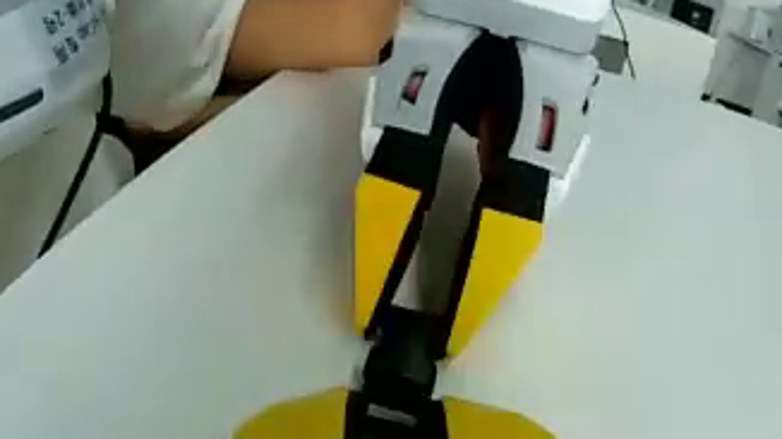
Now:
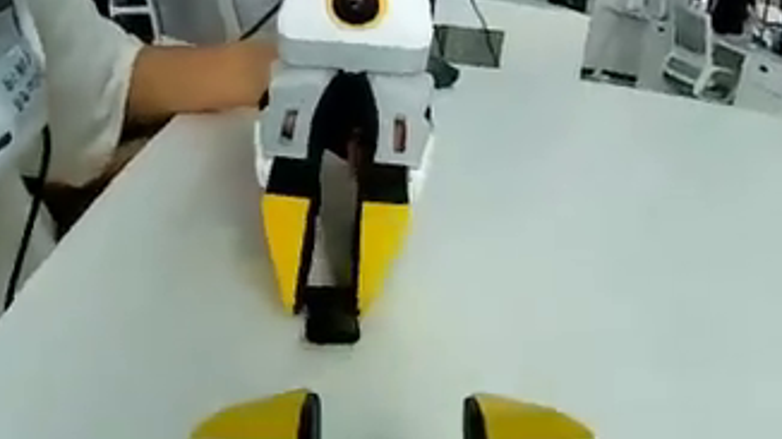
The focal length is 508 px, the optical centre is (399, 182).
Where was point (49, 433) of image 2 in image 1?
[36, 437]
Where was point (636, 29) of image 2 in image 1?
[758, 61]
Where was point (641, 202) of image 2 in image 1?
[776, 255]
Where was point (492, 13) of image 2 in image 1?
[617, 20]
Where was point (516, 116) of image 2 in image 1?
[648, 132]
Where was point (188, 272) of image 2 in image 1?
[253, 260]
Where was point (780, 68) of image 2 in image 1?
out of view
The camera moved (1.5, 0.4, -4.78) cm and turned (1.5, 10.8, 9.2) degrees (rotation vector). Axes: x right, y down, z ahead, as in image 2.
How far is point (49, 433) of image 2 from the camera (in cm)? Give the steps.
In image 1: (36, 437)
Lens distortion: too large to triangulate
Depth by eye ≈ 12.7 cm
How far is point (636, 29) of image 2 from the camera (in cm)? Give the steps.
In image 1: (758, 61)
Lens distortion: too large to triangulate
Depth by eye ≈ 414.3 cm
